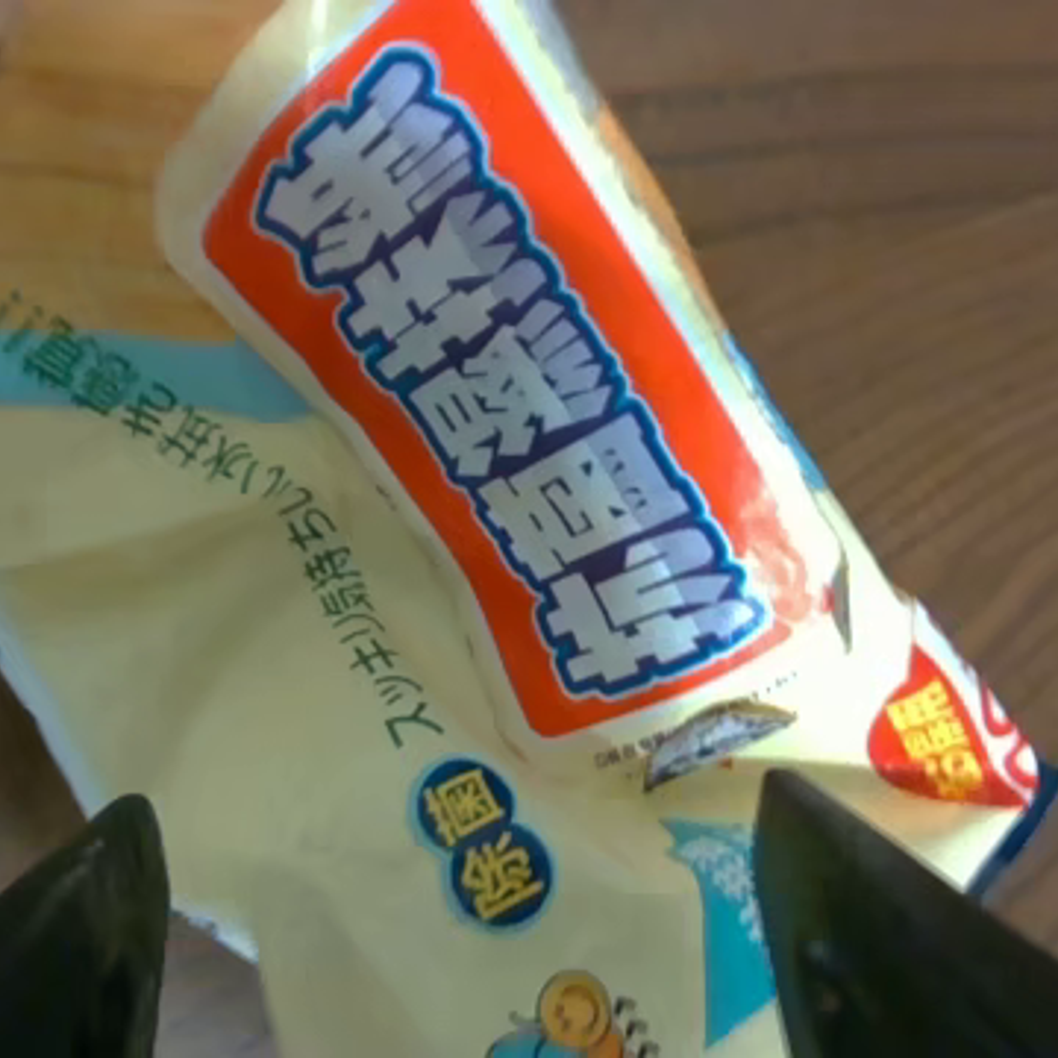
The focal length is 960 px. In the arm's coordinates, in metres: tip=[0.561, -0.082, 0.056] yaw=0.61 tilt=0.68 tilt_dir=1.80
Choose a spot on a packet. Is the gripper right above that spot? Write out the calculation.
Packet: pixel (345, 677)
Going straight down, the gripper lands at: (384, 846)
Error right in the picture ≈ -0.006 m
Error up in the picture ≈ 0.020 m
Picture right, in the arm's axes = (cos(yaw), sin(yaw)) = (cos(0.61), sin(0.61)) = (0.820, 0.573)
Picture up, in the arm's axes = (-sin(yaw), cos(yaw)) = (-0.573, 0.820)
Move = error right × picture right + error up × picture up = -0.006 × (0.820, 0.573) + 0.020 × (-0.573, 0.820) = (-0.016, 0.013) m
Goal = tip + move = (0.561, -0.082) + (-0.016, 0.013) = (0.545, -0.069) m
Length of the move = √((-0.016)² + 0.013²) = 0.021 m
Lined up (within 0.02 m)? 0.021 ≥ 0.02, so no
